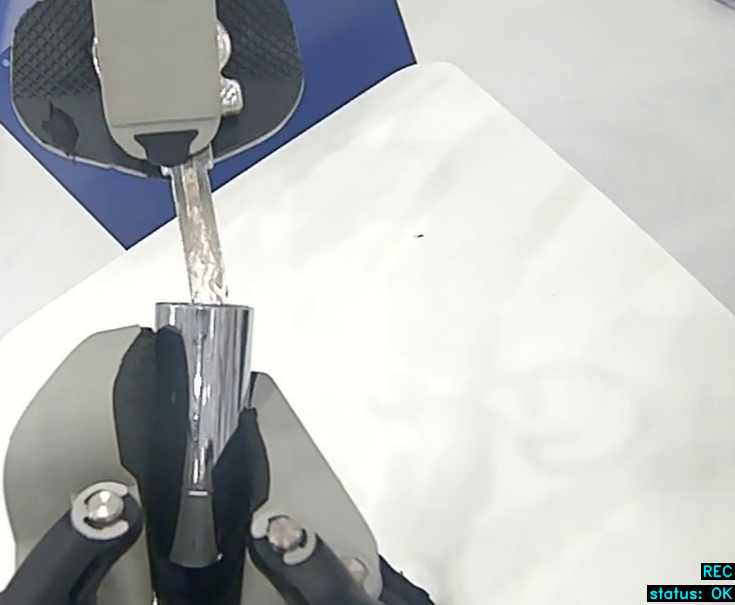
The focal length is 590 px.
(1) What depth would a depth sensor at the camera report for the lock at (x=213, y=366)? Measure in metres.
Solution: Looks like 0.102 m.
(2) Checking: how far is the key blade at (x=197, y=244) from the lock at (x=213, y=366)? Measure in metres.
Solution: It comes to 0.028 m.
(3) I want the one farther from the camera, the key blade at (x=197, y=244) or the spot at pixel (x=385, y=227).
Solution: the spot at pixel (x=385, y=227)
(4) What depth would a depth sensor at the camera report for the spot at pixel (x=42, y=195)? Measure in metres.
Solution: It's about 2.048 m away.
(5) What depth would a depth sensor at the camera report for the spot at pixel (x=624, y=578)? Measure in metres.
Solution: 0.320 m.
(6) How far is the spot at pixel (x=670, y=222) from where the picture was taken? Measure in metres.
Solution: It's roughly 1.158 m from the lens.
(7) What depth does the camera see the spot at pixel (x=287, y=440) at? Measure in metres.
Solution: Roughly 0.103 m.
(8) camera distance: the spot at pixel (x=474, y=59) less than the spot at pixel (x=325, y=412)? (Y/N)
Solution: N
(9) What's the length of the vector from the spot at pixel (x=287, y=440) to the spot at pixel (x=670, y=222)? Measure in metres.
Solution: Somewhere around 1.183 m.
